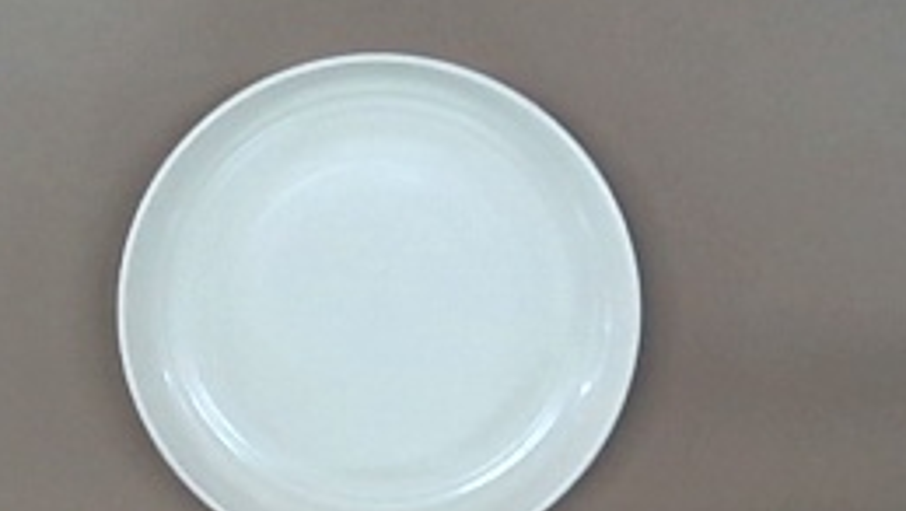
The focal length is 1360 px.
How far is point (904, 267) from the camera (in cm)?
53.2
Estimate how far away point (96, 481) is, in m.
0.554
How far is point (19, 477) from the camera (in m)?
0.554
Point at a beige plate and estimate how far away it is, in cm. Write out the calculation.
Pixel: (379, 306)
Endpoints: (117, 311), (641, 311)
Size in the image = 641 − 117 = 524 px
True size ≈ 20.0 cm
Depth = focal length × true size ÷ size in the image = 1360 × 20.0 ÷ 524 = 51.9 cm
